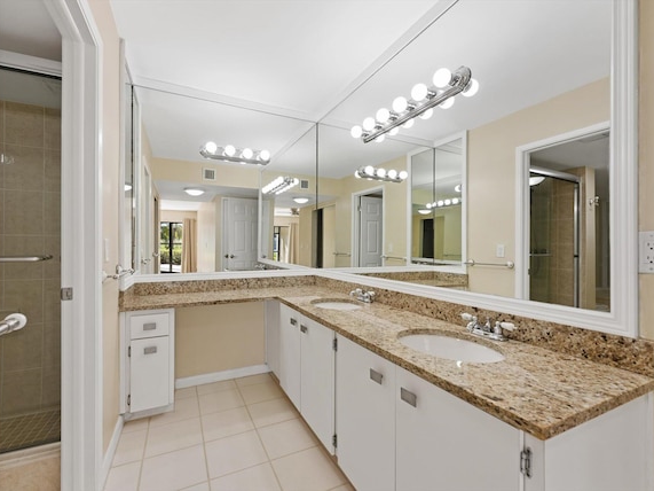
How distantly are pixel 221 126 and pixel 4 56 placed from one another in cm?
142

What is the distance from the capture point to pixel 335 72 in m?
2.33

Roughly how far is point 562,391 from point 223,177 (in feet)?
9.12

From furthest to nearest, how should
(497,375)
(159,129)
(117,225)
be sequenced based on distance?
(159,129)
(117,225)
(497,375)

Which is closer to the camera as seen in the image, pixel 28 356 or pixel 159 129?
pixel 28 356

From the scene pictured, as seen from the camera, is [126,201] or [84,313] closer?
[84,313]

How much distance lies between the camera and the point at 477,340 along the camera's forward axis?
134cm

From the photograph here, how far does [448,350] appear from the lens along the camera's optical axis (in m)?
1.45

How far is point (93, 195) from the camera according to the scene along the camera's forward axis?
4.47ft

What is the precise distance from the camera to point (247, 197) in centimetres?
293

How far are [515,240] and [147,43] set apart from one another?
2.45m

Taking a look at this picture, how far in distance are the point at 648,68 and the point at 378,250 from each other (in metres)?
1.64

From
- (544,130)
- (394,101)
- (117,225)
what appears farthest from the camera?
(394,101)

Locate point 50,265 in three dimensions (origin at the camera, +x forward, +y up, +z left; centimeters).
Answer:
(214, -14, 197)

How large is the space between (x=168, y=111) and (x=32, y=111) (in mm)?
897

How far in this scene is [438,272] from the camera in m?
1.81

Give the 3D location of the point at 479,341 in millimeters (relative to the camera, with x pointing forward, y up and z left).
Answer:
(1329, -405, -643)

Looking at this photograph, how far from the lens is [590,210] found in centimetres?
112

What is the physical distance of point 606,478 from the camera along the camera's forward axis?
0.87m

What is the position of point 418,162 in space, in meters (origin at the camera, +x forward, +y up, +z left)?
(2.03, 0.54, -0.59)

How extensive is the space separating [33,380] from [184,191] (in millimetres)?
1759

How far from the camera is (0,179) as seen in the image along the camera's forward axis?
6.65ft

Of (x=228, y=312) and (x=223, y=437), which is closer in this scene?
(x=223, y=437)
